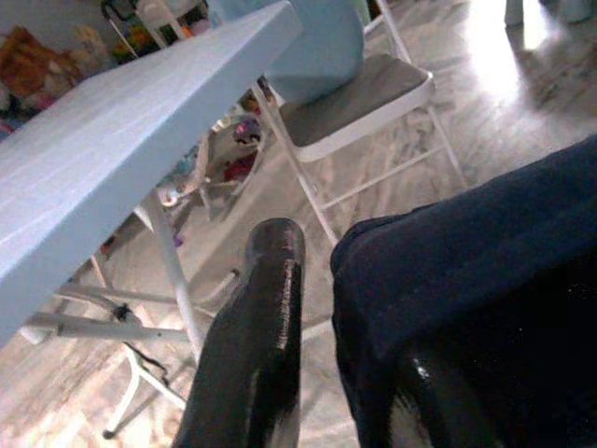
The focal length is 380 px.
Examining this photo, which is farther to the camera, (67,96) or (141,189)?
(67,96)

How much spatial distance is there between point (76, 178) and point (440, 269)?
429mm

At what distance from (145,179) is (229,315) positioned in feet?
1.15

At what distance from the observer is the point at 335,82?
101.0cm

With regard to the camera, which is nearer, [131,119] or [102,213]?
[102,213]

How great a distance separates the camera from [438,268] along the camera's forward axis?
0.226ft

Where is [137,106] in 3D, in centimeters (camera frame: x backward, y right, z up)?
(-49.6, -21.5, 15.2)

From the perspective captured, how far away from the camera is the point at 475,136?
4.100ft

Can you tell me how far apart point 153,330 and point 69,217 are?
39.3 centimetres

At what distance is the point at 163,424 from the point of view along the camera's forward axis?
38.60 inches

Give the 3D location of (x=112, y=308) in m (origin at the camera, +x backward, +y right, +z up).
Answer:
(-0.754, -0.378, -0.172)

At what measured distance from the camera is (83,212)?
0.34 metres

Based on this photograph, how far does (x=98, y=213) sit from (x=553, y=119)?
4.215ft

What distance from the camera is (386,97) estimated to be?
85.8 cm

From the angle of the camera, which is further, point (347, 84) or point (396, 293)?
point (347, 84)

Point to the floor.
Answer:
(522, 56)

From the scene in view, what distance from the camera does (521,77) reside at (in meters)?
1.35

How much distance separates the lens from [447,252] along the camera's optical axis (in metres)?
0.07
